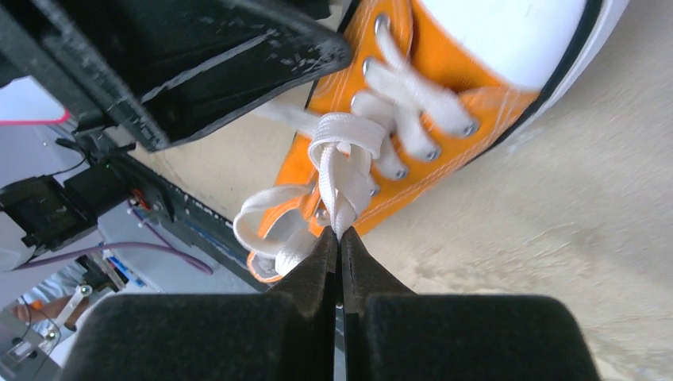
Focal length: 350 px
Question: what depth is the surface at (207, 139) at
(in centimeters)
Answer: 32 cm.

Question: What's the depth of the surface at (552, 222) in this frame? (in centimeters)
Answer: 18 cm.

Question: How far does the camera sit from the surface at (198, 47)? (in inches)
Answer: 5 in.

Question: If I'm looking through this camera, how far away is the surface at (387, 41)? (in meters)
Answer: 0.12 m.

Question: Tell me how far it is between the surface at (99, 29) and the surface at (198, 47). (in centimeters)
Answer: 3 cm.

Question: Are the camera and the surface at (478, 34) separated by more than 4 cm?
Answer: Yep.

